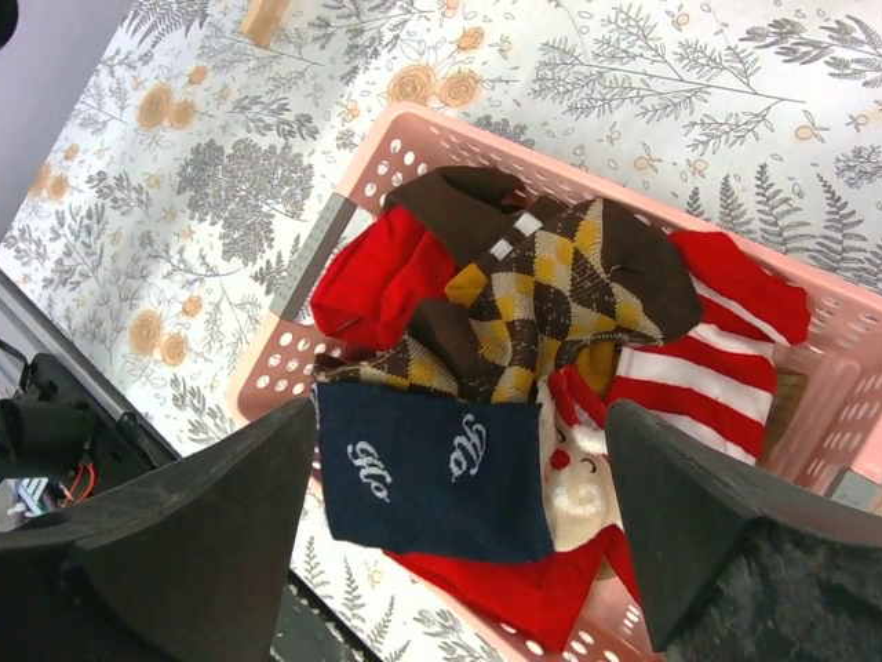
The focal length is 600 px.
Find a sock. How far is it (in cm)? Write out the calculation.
Pixel: (426, 458)
Edges: (425, 552), (440, 398)
Span in pixels = √((440 − 425)² + (552 − 398)²) = 155 px
Physical span ≈ 7.0 cm
Depth = focal length × physical span / span in pixels = 600 × 7.0 / 155 = 27.1 cm
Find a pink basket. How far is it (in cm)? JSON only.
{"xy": [873, 357], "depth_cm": 26.9}
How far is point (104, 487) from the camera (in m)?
0.480
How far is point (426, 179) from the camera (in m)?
0.314
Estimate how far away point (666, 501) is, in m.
0.105
